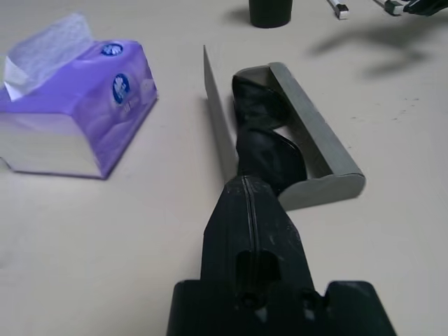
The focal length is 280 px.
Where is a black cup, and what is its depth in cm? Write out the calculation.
Pixel: (268, 13)
Opposite edges: (250, 14), (290, 14)
Span in the image = 290 − 250 = 40 px
Actual span ≈ 5.8 cm
Depth = focal length × actual span ÷ span in the image = 280 × 5.8 ÷ 40 = 40.6 cm
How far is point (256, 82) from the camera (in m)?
0.253
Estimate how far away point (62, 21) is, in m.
0.226
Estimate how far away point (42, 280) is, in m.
0.162
